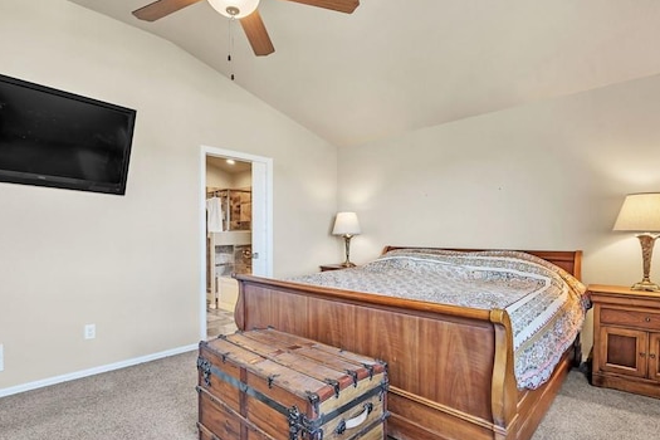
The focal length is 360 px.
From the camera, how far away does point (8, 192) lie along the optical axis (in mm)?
2668

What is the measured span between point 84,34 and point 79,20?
0.34 ft

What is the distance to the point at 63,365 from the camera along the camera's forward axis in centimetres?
286

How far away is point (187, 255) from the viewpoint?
3.68m

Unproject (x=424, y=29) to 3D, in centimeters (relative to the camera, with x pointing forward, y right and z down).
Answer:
(289, 73, -146)

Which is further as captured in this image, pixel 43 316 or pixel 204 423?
pixel 43 316

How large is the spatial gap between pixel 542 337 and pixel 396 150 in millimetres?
3061

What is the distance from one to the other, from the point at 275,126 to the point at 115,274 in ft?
8.04

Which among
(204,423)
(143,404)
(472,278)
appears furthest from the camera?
(472,278)

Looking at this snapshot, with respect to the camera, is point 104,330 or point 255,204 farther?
point 255,204

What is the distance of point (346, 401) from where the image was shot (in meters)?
1.50

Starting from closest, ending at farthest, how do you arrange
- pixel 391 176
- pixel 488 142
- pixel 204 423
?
pixel 204 423, pixel 488 142, pixel 391 176

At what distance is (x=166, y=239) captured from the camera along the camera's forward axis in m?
3.53

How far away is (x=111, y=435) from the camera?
2.08 m

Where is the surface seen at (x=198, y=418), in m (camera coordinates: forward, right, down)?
(2.13, -0.80, 1.20)

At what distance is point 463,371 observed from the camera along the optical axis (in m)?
1.63

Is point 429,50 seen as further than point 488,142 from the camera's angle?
No

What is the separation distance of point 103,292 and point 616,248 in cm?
442

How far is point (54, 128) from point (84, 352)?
6.00ft

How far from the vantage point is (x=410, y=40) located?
3.03m

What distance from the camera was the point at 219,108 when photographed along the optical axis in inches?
156

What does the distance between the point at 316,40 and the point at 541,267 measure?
106 inches

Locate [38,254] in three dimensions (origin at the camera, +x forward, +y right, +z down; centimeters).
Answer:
(278, -226, 27)
